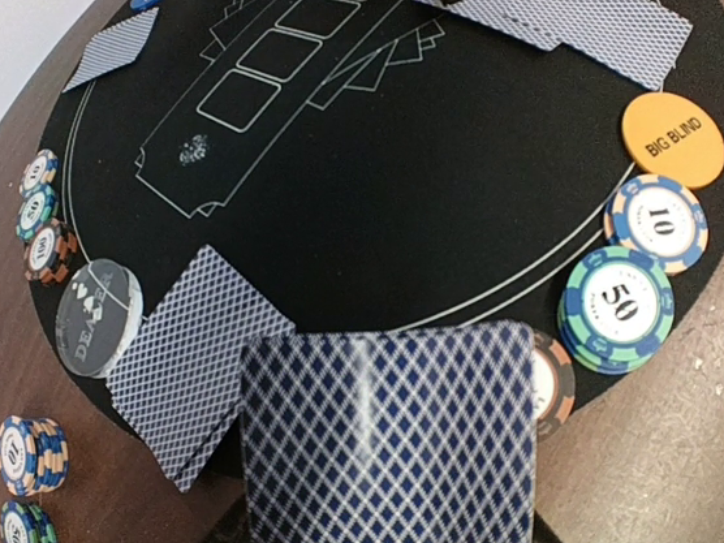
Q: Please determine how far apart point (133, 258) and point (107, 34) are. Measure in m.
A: Roughly 0.245 m.
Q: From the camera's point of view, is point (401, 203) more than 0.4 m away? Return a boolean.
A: False
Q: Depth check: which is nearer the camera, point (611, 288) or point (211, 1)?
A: Point (611, 288).
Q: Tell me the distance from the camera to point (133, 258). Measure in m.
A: Roughly 0.204 m.
